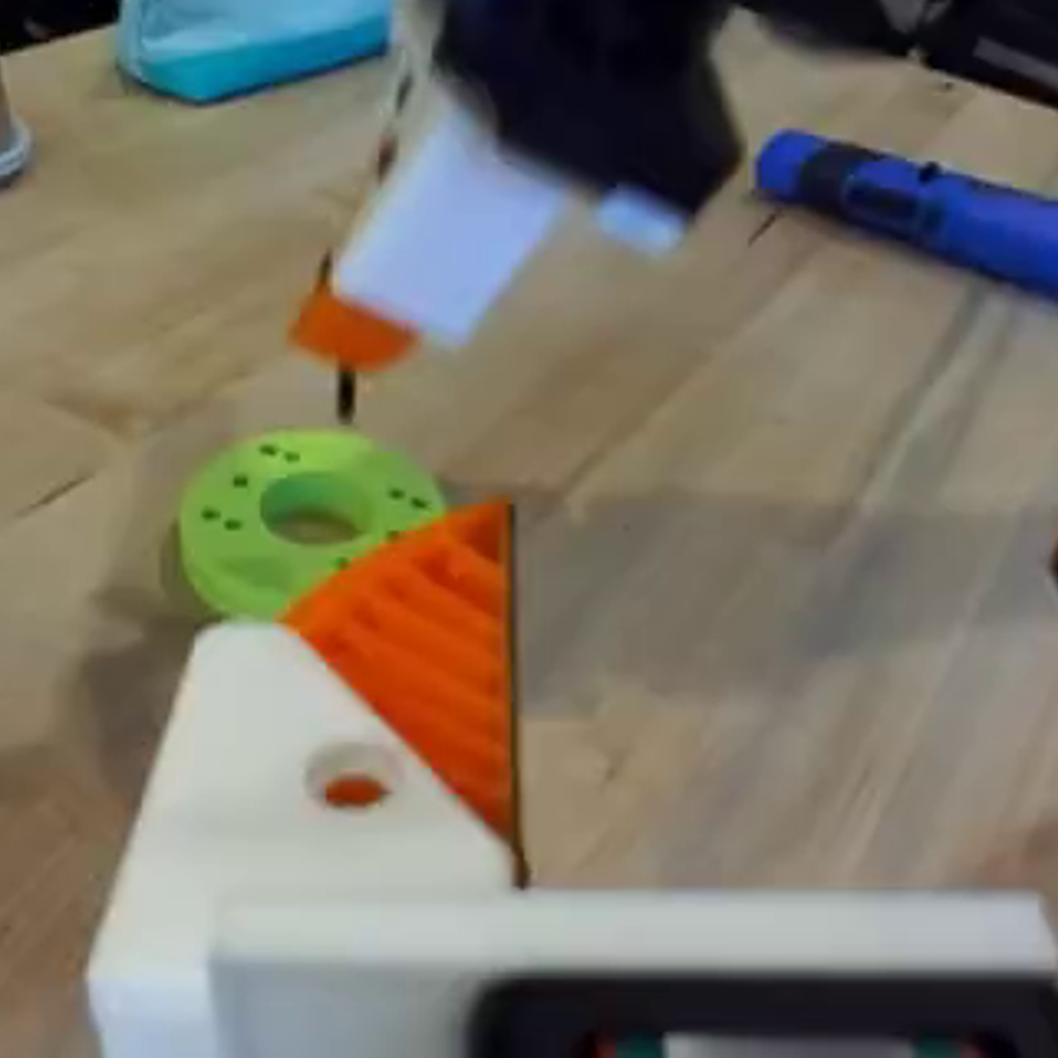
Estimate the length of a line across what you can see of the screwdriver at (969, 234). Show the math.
True size ≈ 4.3 cm
Edges: (960, 265), (987, 183)
Apparent size = sqrt((987 - 960)^2 + (265 - 183)^2) = 86 px
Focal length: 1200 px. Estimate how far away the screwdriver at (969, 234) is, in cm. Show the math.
Depth = focal length * true size / apparent size = 1200 * 4.3 / 86 = 60.0 cm
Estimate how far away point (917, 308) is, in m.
0.600
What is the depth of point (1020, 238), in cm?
60.6
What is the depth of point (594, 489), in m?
0.454
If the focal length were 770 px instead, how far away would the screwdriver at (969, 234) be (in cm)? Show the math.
Depth = focal length * true size / apparent size = 770 * 4.3 / 86 = 38.5 cm
